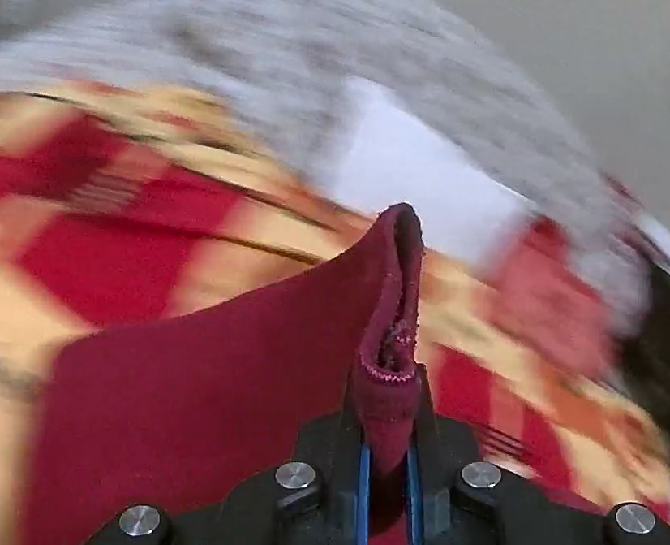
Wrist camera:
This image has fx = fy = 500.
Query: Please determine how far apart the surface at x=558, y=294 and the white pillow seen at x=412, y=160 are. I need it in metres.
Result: roughly 0.441 m
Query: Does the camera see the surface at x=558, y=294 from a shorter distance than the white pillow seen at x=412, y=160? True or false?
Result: false
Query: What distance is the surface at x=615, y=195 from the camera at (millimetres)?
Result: roughly 1099 mm
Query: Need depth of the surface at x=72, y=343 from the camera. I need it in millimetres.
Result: roughly 237 mm
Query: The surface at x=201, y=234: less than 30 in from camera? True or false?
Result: true
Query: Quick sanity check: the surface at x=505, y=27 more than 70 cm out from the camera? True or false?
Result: true
